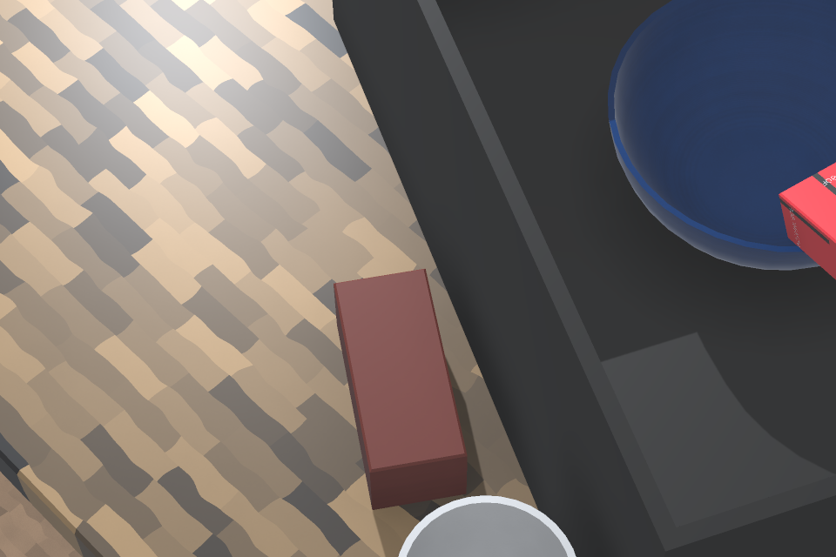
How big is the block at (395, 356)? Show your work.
True size ≈ 10.4 cm
Endpoints: (380, 276), (423, 501)
Size in pixels = √((423 − 380)² + (501 − 276)²) = 229 px
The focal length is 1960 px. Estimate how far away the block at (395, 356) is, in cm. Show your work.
Depth = focal length × true size / size in pixels = 1960 × 10.4 / 229 = 89.0 cm
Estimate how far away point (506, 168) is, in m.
0.763
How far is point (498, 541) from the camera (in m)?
0.789
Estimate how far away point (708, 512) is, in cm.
86.7
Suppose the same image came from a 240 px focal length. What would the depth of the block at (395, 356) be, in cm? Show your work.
Depth = focal length × true size / size in pixels = 240 × 10.4 / 229 = 10.9 cm
